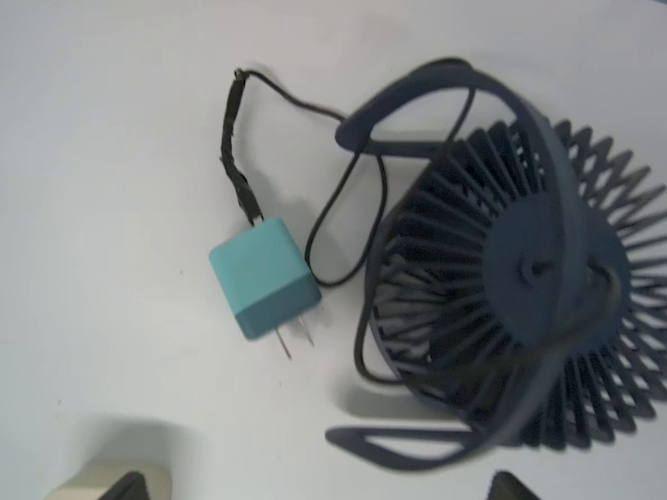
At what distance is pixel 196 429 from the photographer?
185 millimetres

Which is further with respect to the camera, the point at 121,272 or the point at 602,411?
the point at 121,272

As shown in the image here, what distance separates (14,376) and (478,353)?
8.67 inches

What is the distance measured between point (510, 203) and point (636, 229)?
53 mm

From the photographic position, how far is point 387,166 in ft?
0.74

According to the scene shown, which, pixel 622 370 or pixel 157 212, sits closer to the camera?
pixel 622 370

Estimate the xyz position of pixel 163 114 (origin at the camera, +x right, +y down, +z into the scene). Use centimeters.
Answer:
(-9.8, -7.1, 21.7)

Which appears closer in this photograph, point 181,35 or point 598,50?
point 181,35

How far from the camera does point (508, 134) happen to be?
0.534 ft

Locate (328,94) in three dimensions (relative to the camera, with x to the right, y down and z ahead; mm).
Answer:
(-4, -85, 231)

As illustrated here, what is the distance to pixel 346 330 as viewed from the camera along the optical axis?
0.669 feet

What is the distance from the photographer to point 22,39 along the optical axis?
21.6 cm

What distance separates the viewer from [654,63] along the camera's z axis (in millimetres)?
262

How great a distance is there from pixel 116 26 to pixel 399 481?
0.935 feet

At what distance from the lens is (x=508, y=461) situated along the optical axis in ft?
0.65

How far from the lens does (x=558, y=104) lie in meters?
0.25

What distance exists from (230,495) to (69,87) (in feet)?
0.74

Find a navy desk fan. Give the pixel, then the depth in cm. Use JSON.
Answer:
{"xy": [533, 293], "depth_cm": 15.0}
